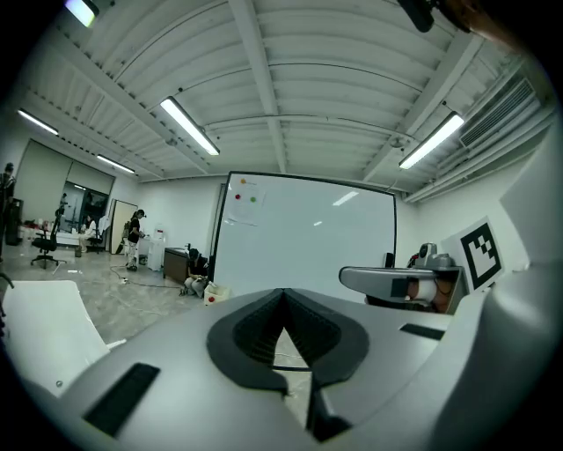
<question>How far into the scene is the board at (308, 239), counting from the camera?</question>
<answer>About 79 centimetres</answer>
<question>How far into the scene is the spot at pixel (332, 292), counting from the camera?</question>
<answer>About 73 centimetres</answer>
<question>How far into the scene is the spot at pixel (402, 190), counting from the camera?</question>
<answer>About 244 centimetres</answer>
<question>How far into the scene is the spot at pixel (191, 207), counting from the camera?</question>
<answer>About 321 centimetres</answer>
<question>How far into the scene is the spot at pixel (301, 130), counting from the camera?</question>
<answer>About 175 centimetres</answer>
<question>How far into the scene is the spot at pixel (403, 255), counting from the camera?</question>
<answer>About 249 centimetres</answer>
